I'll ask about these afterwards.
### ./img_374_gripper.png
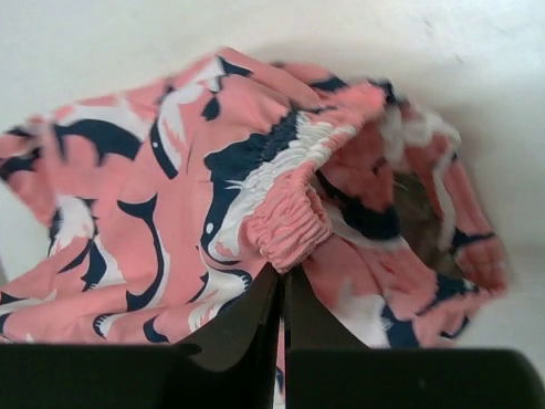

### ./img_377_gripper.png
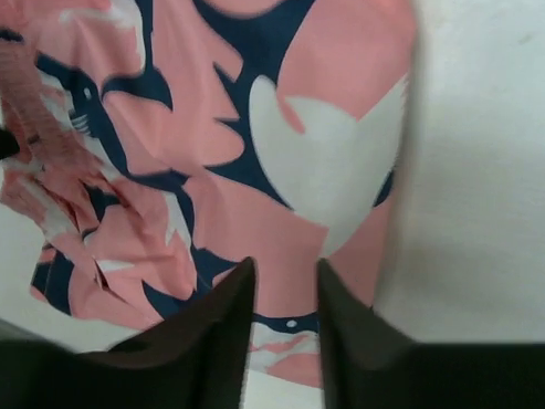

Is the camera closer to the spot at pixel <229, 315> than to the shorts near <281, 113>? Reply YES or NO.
YES
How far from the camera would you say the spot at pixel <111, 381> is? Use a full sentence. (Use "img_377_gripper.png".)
The scene depth at the spot at pixel <111, 381> is 0.044 metres.
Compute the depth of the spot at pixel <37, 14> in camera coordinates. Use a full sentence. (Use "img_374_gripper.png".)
The distance between the lens and the spot at pixel <37, 14> is 0.490 metres.
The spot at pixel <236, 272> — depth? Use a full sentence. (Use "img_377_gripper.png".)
Relative to the camera, the spot at pixel <236, 272> sits at a depth of 0.126 metres.
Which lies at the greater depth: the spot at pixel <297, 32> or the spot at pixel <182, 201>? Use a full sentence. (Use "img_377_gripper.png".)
In terms of distance to the camera, between the spot at pixel <297, 32> and the spot at pixel <182, 201> the larger belongs to the spot at pixel <182, 201>.
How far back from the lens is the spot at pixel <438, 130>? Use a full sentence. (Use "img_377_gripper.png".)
The spot at pixel <438, 130> has a depth from the camera of 0.199 metres.
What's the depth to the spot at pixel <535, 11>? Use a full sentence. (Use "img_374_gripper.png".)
Measured from the camera, the spot at pixel <535, 11> is 0.216 metres away.
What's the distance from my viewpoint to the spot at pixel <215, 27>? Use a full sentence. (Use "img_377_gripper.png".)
Relative to the camera, the spot at pixel <215, 27> sits at a depth of 0.178 metres.
